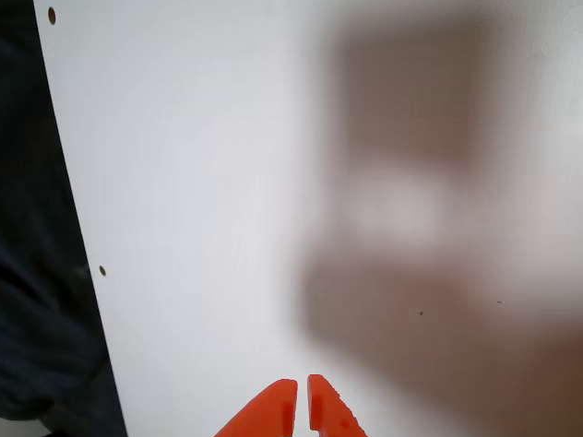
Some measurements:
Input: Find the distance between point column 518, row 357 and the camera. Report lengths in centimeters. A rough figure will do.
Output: 9 centimeters.
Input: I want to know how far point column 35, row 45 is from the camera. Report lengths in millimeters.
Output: 246 millimeters.
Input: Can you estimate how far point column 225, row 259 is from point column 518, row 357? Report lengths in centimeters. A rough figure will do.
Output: 11 centimeters.
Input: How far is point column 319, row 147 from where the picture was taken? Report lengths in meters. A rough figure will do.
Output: 0.11 meters.
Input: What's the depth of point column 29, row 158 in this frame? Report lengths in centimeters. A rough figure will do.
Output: 28 centimeters.
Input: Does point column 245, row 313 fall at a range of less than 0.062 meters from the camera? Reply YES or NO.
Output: NO.
